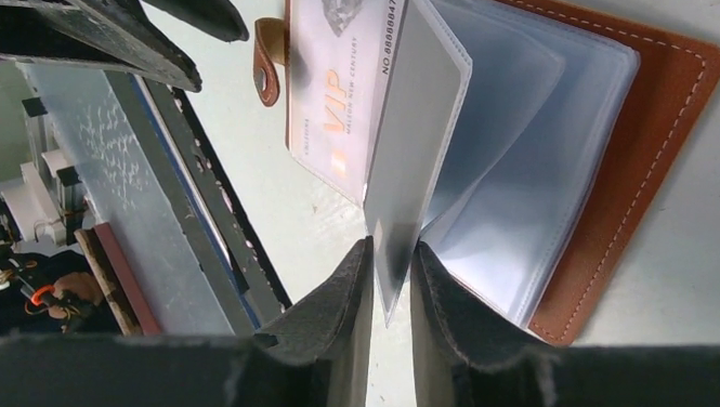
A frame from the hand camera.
(1) please estimate depth for point (573, 339)
Solution: about 15 cm
(2) How far back from the lens is point (55, 5)?
Solution: about 14 cm
(3) Point (233, 146) closer than point (479, 217)? (Y/N)
Solution: N
(4) Is point (714, 176) nearer than 18 cm to the camera or not? (Y/N)
Solution: Y
(5) Quick one: depth of point (152, 366)?
Solution: about 3 cm
(6) Quick check: how far is point (460, 131) from point (152, 366)?
Solution: about 12 cm
(7) camera to point (460, 131) distance pls
Solution: about 14 cm
(8) What's the distance between point (573, 339) and point (714, 176)?
Solution: about 7 cm
